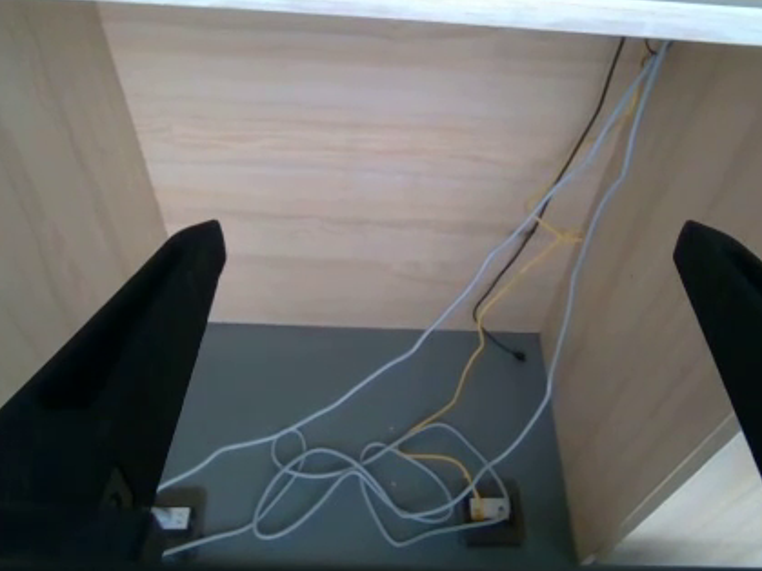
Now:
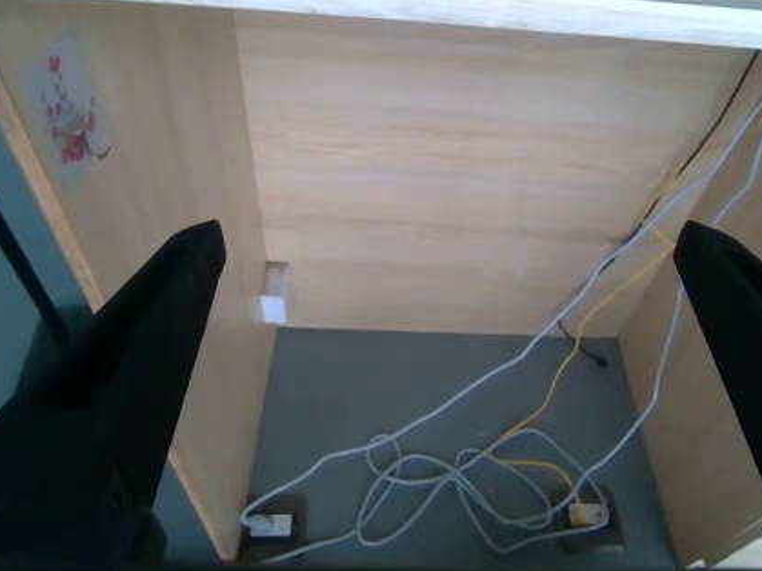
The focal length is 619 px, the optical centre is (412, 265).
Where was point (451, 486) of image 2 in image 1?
[353, 480]
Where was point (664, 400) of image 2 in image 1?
[569, 395]
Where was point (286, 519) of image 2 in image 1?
[184, 512]
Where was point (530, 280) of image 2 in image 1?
[439, 275]
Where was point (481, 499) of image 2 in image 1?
[382, 493]
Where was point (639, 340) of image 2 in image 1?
[551, 335]
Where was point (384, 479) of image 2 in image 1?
[286, 472]
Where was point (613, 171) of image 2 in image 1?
[502, 163]
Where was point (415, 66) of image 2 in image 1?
[285, 58]
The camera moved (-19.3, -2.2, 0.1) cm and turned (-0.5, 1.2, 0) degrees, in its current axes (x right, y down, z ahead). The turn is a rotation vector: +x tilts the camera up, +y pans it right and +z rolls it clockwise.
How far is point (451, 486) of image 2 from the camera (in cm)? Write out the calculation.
Same point in image 1: (353, 480)
Lens distortion: small
Without the rotation = (353, 480) rotated by (0.5, -1.2, 0) degrees = (340, 474)
Disparity in x = 340 - 451 = -111 px
Pixels from centre = 340 - 412 = -72 px
Depth = (focal length * move right - pixels from centre * move ahead) / disparity = (619 * (-19.3) - (-72) * 0.1) / (-111) = (-11946.7 - (-7.2)) / (-111) = -11939.5 / (-111) = 107.6 cm
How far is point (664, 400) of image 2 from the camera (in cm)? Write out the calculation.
Same point in image 1: (569, 395)
Lens distortion: small
Without the rotation = (569, 395) rotated by (0.5, -1.2, 0) degrees = (555, 389)
Disparity in x = 555 - 664 = -109 px
Pixels from centre = 555 - 412 = 143 px
Depth = (focal length * move right - pixels from centre * move ahead) / disparity = (619 * (-19.3) - 143 * 0.1) / (-109) = (-11946.7 - 14.3) / (-109) = -11961 / (-109) = 109.7 cm
